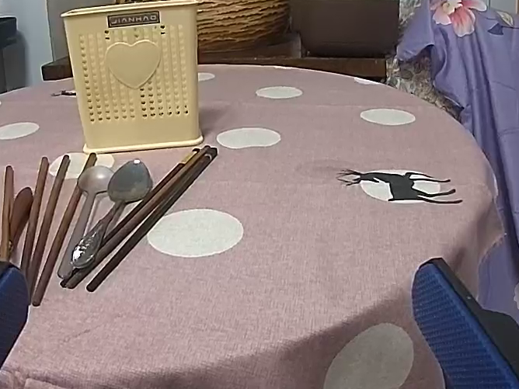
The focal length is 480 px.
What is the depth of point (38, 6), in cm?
113.5
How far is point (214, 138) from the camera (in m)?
0.549
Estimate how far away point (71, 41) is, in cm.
47.7
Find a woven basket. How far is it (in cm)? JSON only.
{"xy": [241, 17], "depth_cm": 103.7}
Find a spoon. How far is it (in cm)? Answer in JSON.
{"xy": [129, 185], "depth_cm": 41.4}
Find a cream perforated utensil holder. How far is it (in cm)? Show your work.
Pixel: (133, 55)
Opposite edges: (129, 4), (140, 148)
Size in pixels = sqrt((140 - 129)**2 + (148 - 4)**2) = 144 px
True size ~ 15.7 cm
Distance from the camera = focal length * true size / size in pixels = 480 * 15.7 / 144 = 52.3 cm
